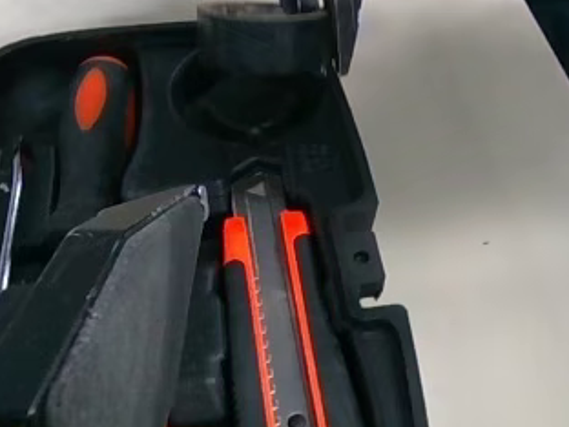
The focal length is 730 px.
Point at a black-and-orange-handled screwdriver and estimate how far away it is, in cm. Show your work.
Position in the image: (95, 128)
Edge pixels: (59, 139), (130, 146)
Apparent size = sqrt((130 - 59)^2 + (146 - 139)^2) = 71 px
True size: about 2.4 cm
Distance from the camera = focal length * true size / apparent size = 730 * 2.4 / 71 = 24.7 cm
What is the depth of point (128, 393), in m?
0.074
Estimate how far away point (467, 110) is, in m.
0.306
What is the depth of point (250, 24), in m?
0.249
